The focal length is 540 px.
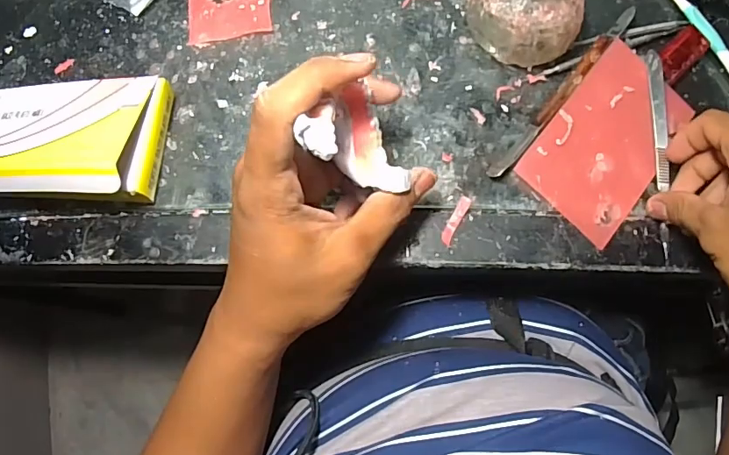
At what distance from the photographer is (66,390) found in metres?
1.04

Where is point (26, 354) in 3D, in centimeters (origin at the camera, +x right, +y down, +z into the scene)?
(-77.9, 27.8, 104.2)

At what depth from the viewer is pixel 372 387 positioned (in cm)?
33.1

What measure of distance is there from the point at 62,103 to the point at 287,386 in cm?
25.8

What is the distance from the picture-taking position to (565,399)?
0.29 m

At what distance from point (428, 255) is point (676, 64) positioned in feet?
0.76

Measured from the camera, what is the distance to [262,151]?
226 mm

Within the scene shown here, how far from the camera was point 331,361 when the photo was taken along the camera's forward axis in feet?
1.25

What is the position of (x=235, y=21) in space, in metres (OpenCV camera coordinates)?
(-0.090, -0.149, 0.359)

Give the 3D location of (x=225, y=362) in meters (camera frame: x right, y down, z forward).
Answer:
(-0.077, 0.074, 0.285)

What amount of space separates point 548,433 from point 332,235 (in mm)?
163

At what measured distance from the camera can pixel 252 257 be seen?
254 mm

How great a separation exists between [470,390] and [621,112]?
20.3cm

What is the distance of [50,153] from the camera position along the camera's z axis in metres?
0.29

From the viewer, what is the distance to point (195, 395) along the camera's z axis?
300 millimetres

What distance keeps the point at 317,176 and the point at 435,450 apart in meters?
0.17

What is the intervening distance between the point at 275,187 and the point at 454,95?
158mm

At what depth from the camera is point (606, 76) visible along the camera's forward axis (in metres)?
0.33
